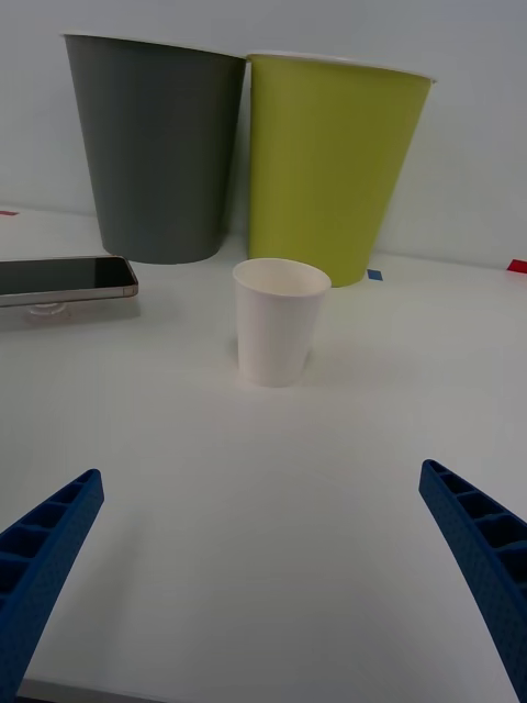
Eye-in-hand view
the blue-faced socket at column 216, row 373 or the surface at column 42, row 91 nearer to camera No blue-faced socket in view.
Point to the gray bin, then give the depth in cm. column 159, row 153, 45.9 cm
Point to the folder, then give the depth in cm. Not found.
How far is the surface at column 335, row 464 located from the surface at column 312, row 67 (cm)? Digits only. 35.2
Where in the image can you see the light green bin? column 329, row 165
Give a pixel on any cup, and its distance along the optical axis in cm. column 279, row 321, 29.5 cm
